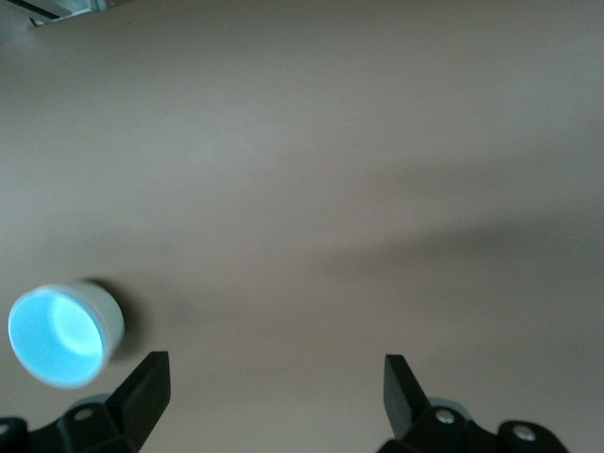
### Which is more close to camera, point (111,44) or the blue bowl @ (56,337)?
point (111,44)

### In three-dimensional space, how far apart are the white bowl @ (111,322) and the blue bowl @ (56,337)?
about 8.4 cm

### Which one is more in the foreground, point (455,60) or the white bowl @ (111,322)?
point (455,60)

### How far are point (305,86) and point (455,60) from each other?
about 14.7 cm

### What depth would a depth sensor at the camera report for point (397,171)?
about 37.4 cm

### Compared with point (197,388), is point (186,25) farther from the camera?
no

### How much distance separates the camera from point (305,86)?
about 37.3 cm

